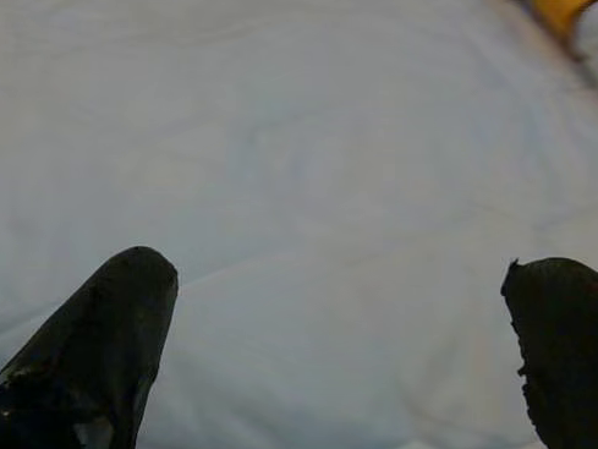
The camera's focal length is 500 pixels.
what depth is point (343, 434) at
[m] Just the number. 0.237
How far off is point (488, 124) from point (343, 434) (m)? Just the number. 0.206
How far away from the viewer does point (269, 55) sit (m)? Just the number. 0.362
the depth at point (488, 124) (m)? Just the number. 0.311
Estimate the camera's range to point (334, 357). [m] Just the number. 0.243
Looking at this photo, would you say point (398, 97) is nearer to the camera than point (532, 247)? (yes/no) no
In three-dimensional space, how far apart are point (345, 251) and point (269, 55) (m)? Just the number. 0.174
